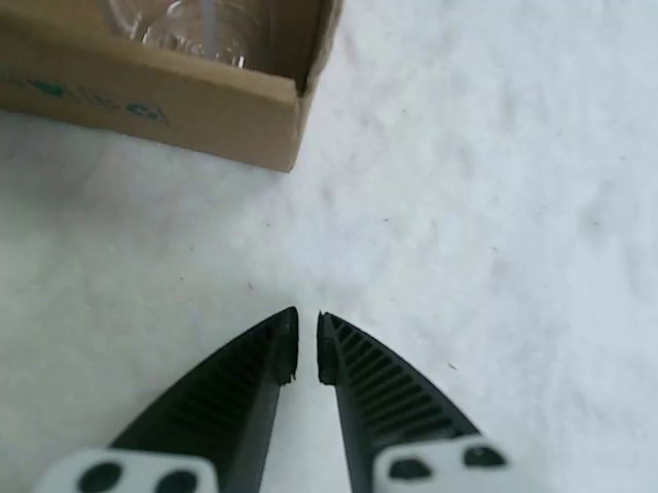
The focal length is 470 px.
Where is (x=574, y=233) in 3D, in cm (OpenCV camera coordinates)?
(11.3, -0.4, 21.2)

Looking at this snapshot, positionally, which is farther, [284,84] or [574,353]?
[574,353]

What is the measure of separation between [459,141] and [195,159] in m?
0.117

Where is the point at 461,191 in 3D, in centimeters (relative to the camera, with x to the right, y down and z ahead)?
(6.2, -2.2, 20.9)

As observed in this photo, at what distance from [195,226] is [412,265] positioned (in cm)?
9.3

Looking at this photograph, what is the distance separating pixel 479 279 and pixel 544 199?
0.160ft

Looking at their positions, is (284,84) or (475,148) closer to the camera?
(284,84)

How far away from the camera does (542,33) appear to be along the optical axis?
0.734ft

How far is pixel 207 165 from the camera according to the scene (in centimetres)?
19.8

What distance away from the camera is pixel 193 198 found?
0.195 metres

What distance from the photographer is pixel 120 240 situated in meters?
0.190

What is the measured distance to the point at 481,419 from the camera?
0.640ft

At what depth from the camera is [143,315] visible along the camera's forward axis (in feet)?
0.612

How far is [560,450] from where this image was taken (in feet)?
0.647

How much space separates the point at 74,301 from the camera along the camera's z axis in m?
0.186

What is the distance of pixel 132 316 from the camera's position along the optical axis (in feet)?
0.611

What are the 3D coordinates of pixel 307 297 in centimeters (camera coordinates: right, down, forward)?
(-0.6, 2.3, 19.4)

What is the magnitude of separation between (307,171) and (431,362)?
0.317ft

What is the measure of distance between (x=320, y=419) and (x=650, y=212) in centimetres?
17.8

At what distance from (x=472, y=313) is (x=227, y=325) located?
10.4 centimetres
